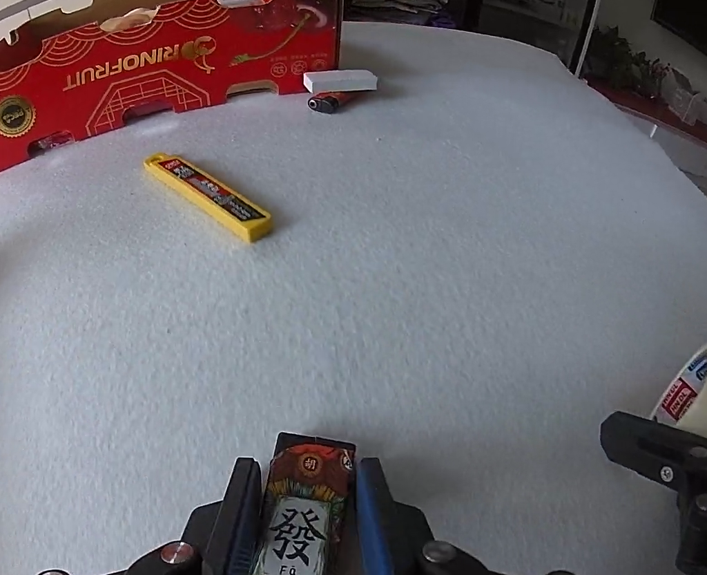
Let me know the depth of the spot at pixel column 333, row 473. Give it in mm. Its depth is about 105mm.
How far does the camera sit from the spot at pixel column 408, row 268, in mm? Roughly 184mm from the viewpoint.
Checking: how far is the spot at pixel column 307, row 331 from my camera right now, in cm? That's 15.6cm.
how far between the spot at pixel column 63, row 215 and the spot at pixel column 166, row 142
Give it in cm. Close to 8.4cm.
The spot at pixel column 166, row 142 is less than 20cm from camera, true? no
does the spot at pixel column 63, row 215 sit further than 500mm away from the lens no
